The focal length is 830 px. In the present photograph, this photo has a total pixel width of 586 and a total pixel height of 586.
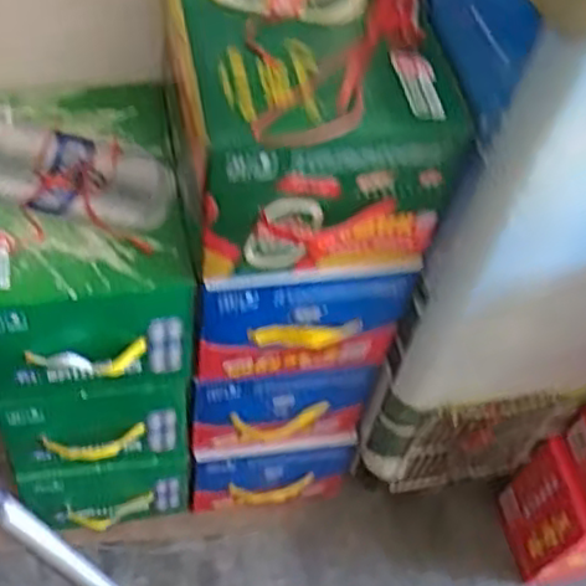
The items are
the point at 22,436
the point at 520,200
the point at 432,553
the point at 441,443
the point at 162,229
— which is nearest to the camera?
the point at 520,200

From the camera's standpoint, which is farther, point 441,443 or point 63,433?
point 441,443

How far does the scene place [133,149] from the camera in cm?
82.9

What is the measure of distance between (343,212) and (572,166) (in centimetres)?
17.5

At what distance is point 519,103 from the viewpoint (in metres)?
0.611

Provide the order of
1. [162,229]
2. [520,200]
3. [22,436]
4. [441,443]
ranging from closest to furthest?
[520,200] < [162,229] < [22,436] < [441,443]

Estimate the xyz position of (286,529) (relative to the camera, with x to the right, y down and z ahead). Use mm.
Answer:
(-11, 325, 1174)

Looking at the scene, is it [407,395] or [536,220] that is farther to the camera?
[407,395]

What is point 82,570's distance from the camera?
49.3 cm

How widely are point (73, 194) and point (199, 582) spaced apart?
1.954 feet

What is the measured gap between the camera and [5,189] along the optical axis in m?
0.774

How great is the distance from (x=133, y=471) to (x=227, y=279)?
38.7 cm

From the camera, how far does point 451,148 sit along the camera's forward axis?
0.650 meters

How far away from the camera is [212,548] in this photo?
3.747 ft

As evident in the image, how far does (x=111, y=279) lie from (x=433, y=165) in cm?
29.3

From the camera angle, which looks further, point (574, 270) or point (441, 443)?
point (441, 443)

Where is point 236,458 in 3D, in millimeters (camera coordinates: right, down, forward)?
(-70, 203, 1034)

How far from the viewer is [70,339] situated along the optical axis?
776mm

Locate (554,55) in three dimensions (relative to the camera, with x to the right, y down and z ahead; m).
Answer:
(0.174, -0.159, 0.567)

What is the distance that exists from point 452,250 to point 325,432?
380 millimetres

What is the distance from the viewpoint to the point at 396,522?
121.2cm

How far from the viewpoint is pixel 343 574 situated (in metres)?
1.166

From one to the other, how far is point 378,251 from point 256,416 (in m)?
0.300
